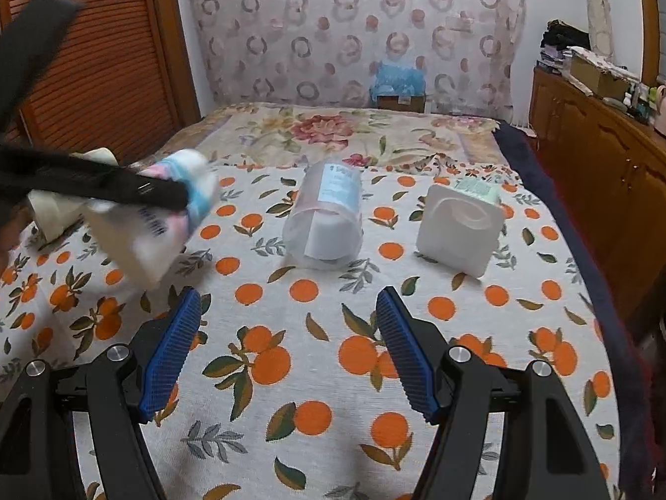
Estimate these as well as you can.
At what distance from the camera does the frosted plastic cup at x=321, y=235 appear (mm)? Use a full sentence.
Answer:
The frosted plastic cup at x=321, y=235 lies at roughly 223 millimetres from the camera.
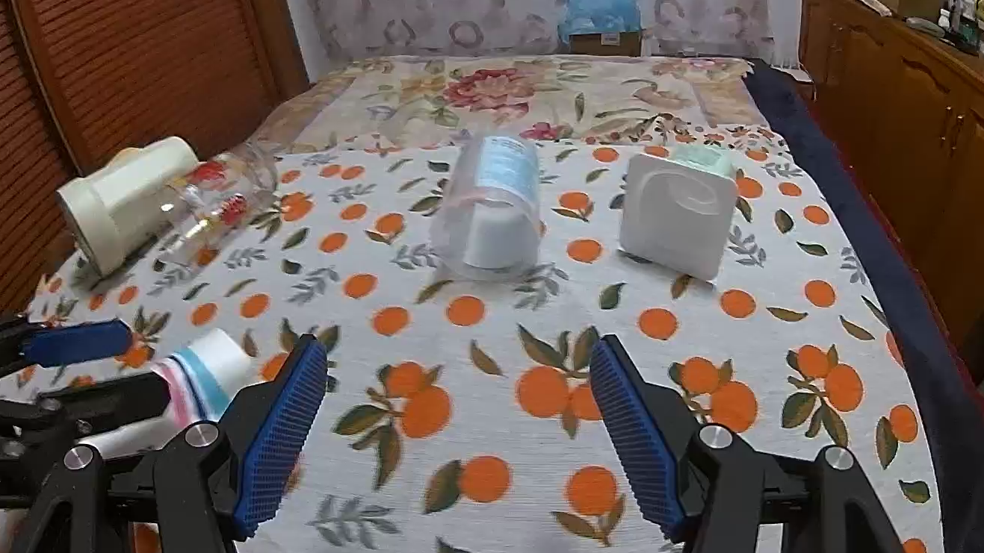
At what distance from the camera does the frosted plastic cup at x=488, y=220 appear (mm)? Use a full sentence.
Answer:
The frosted plastic cup at x=488, y=220 lies at roughly 241 millimetres from the camera.
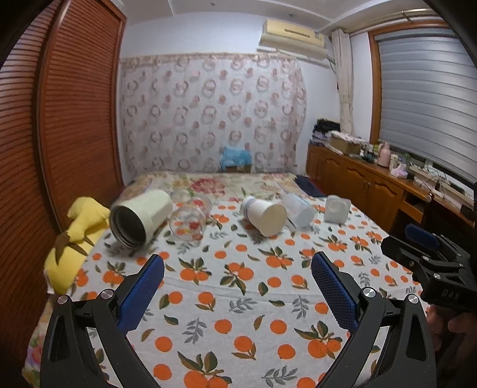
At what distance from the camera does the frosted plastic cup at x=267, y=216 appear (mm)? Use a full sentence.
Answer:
The frosted plastic cup at x=267, y=216 lies at roughly 340 millimetres from the camera.
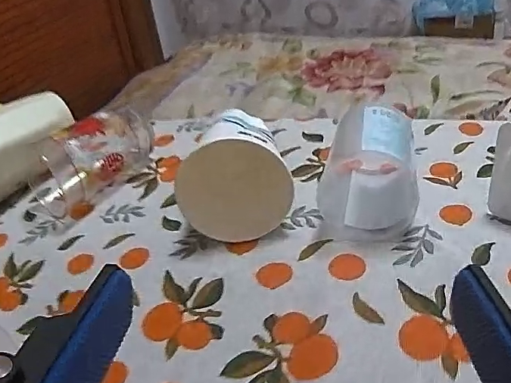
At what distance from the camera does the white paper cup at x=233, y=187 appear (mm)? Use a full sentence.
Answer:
The white paper cup at x=233, y=187 lies at roughly 275 millimetres from the camera.
